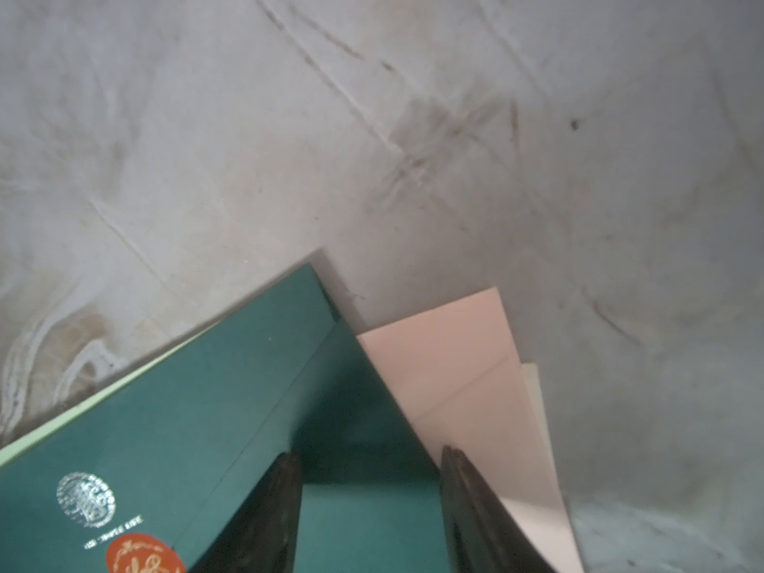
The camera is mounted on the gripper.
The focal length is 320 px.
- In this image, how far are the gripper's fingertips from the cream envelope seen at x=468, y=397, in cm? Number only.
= 3.5
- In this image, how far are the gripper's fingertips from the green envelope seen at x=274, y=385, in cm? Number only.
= 3.7
